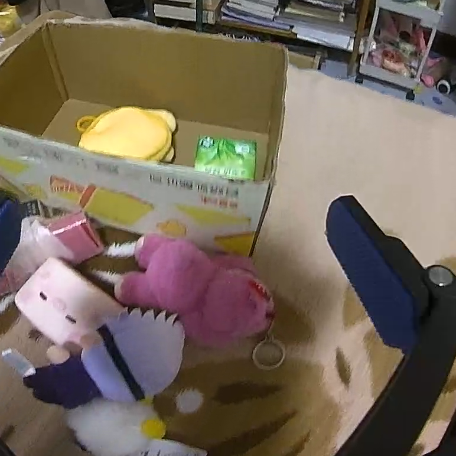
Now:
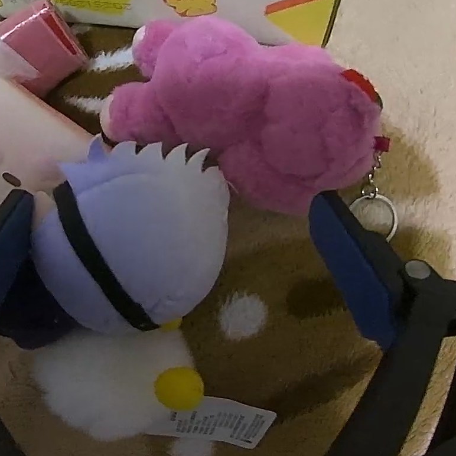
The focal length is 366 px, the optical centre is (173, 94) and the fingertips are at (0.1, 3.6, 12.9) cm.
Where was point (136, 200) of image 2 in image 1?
[139, 337]
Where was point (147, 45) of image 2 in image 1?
[144, 251]
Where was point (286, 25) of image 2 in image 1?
[226, 245]
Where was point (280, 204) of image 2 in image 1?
[211, 344]
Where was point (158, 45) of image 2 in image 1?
[151, 253]
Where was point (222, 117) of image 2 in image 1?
[184, 299]
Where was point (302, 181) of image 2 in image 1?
[223, 333]
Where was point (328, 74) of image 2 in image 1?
[240, 282]
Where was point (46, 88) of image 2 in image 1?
[78, 262]
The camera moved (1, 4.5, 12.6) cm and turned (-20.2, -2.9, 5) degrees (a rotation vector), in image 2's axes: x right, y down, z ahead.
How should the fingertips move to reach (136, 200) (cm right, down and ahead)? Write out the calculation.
Match in image 1: (139, 337)
Lens distortion: noticeable, but triangulation still works here
Corrected for the turn = (139, 337) rotated by (20.2, 2.9, -5) degrees = (174, 182)
Parallax in x = 174 - 136 = 38 px
Pixels from centre = 174 - 173 = 1 px
Depth = (focal length * move right - pixels from centre * move ahead) / parallax = (366 * 1 - 1 * 12.6) / 38 = (366 - 12.6) / 38 = 353.4 / 38 = 9.3 cm
Right of the camera = (x - centre x) * depth / focal length = (136 - 173) * 9.3 / 366 = -0.9 cm
Down from the camera = (y - centre y) * depth / focal length = (200 - 94) * 9.3 / 366 = 2.7 cm
Offset = (right, down, depth) - fingertips = (-0.9, 2.7, 9.3) - (0.1, 3.6, 12.9) = (-1.0, -0.9, -3.6) cm
Between the fingers? maybe
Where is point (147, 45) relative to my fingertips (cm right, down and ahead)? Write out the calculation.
Match in image 1: (144, 251)
Lens distortion: too large to triangulate
Depth ~ 16.3 cm
Right of the camera = (x - centre x) * depth / focal length = (147 - 173) * 16.3 / 366 = -1.2 cm
Down from the camera = (y - centre y) * depth / focal length = (45 - 94) * 16.3 / 366 = -2.2 cm
Offset = (right, down, depth) - fingertips = (-1.2, -2.2, 16.3) - (0.1, 3.6, 12.9) = (-1.3, -5.8, 3.4) cm
Between the fingers? no
